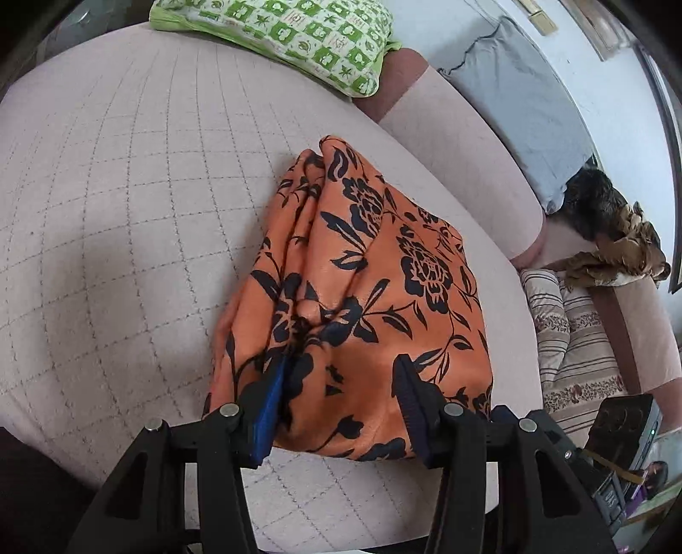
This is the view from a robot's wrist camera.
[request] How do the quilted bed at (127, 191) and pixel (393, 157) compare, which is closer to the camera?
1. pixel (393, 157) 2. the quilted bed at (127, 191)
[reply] 2
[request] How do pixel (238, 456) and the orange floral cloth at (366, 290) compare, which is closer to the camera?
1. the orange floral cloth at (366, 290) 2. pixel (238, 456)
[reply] 2
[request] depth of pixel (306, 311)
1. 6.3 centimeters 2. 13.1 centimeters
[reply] 2
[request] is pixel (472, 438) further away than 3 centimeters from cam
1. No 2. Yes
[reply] 2
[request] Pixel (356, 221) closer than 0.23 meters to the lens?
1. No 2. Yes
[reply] 2
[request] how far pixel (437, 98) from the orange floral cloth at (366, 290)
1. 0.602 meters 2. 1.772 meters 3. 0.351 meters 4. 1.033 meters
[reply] 1
